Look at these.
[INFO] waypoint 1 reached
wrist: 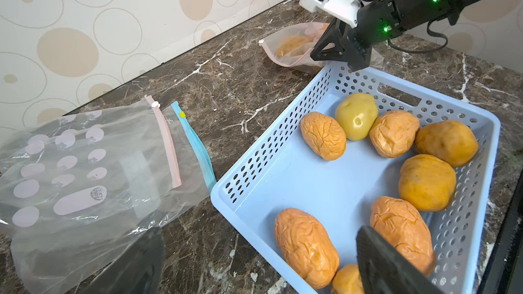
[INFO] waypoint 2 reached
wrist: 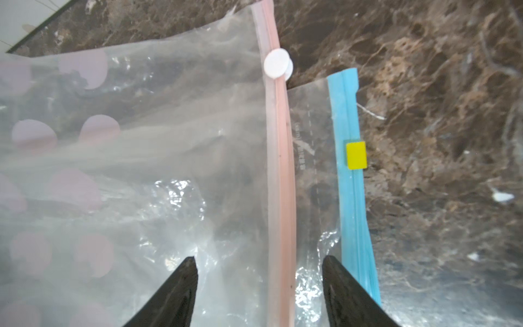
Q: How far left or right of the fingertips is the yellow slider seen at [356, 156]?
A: For the yellow slider seen at [356, 156]: 2.2 inches to the right.
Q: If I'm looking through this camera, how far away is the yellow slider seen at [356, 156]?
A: 4.2 inches or so.
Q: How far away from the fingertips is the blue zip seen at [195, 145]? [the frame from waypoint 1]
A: I'd put it at 13.2 inches.
